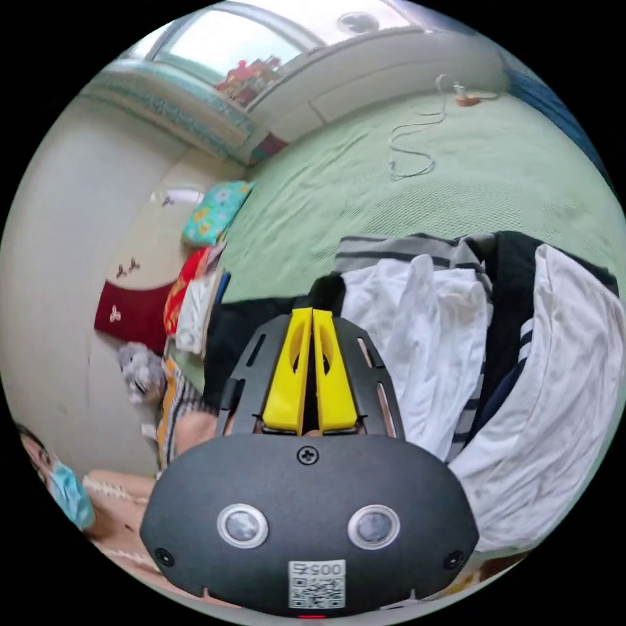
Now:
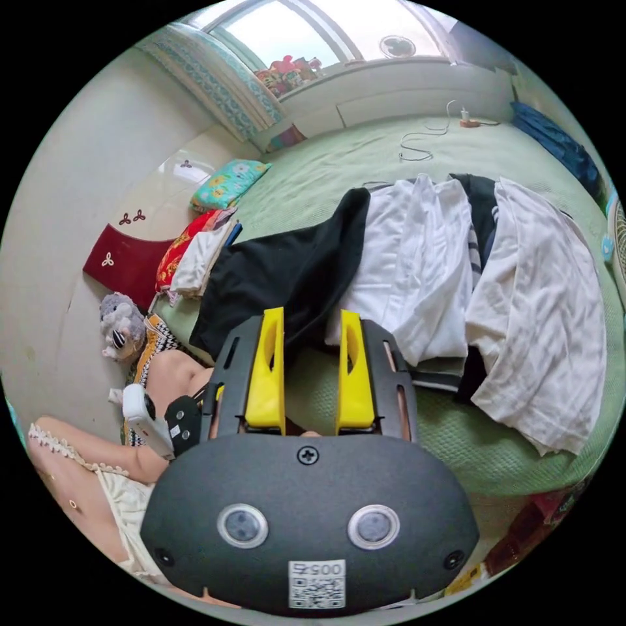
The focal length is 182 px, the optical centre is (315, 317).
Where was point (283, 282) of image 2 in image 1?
hidden
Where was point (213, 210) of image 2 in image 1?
[203, 248]
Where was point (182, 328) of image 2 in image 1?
[195, 381]
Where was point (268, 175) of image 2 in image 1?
[252, 197]
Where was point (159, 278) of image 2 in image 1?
[166, 326]
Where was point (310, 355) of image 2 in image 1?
hidden
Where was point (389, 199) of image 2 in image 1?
[368, 301]
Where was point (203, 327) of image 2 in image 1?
[211, 388]
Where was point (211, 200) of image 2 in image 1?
[199, 238]
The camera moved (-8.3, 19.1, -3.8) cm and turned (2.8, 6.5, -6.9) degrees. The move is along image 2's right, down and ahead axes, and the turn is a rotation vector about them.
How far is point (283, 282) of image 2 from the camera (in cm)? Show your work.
Same point in image 1: hidden, so can't triangulate
Depth by eye: about 39.1 cm
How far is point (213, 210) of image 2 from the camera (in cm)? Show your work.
Same point in image 1: (203, 248)
Lens distortion: too large to triangulate
Depth by eye: about 83.6 cm
